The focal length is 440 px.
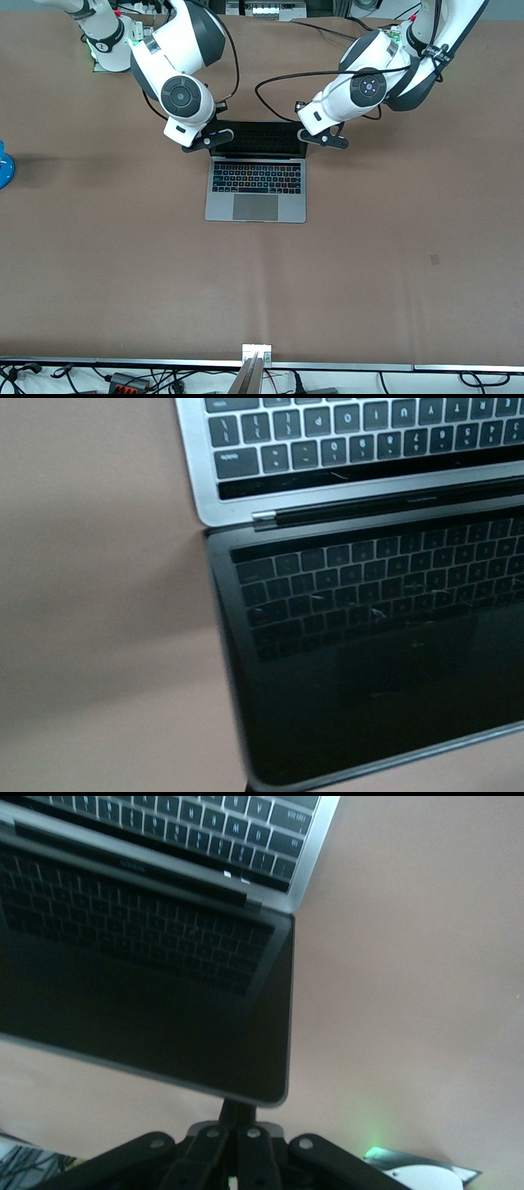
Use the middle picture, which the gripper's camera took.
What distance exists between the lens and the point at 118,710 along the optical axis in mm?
331

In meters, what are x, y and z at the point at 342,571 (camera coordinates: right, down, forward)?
(0.040, -0.012, 0.213)

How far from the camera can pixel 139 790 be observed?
36.5 cm

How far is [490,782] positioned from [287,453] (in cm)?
42.2

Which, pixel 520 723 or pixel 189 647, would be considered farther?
pixel 189 647

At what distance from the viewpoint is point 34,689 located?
0.313 metres

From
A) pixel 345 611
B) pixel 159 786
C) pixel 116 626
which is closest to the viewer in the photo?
pixel 345 611

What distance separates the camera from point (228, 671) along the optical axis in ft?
0.496

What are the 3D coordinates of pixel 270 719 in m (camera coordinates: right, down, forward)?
(0.003, 0.037, 0.126)

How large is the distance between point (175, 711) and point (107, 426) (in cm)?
20.4

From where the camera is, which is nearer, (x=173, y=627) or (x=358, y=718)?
(x=358, y=718)

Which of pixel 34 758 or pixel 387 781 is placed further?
pixel 387 781

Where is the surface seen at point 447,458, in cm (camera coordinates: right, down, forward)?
(12.7, -9.4, 29.2)

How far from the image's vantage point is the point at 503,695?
0.122m

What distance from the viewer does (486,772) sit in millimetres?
444

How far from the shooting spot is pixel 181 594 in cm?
30.4

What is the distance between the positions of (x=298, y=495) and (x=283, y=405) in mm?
53

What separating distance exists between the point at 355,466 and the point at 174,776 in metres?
0.285

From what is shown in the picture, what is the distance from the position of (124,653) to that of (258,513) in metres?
0.137

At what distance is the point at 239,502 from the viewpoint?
0.280 metres

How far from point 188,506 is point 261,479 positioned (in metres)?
0.049

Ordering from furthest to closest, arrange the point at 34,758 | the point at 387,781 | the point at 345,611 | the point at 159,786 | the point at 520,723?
the point at 387,781 → the point at 159,786 → the point at 34,758 → the point at 345,611 → the point at 520,723

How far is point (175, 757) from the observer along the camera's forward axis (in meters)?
0.358
